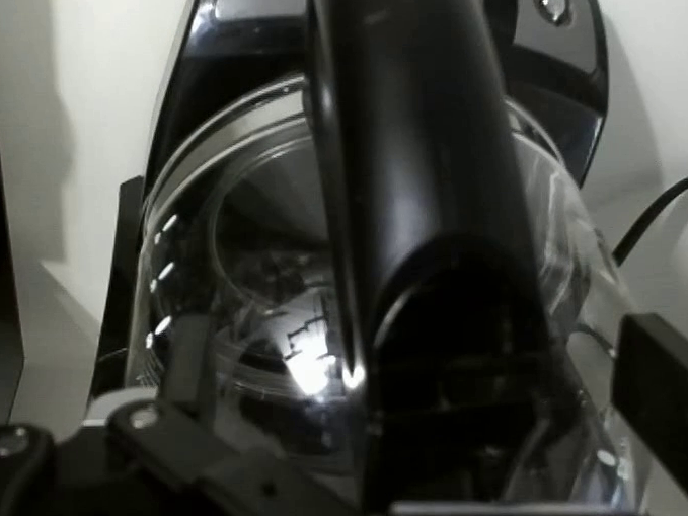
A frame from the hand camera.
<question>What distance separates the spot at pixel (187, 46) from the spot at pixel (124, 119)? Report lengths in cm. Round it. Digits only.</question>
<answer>8</answer>
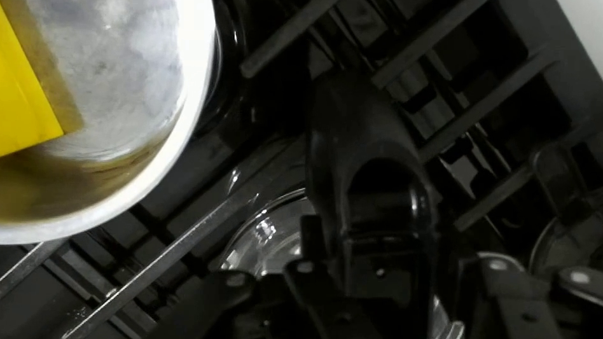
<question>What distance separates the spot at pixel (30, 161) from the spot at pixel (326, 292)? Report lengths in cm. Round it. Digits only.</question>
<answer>19</answer>
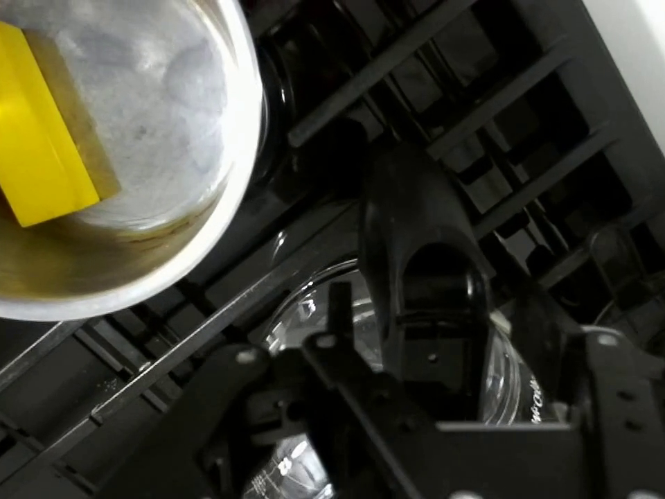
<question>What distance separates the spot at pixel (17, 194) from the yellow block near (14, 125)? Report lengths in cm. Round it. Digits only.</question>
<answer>3</answer>
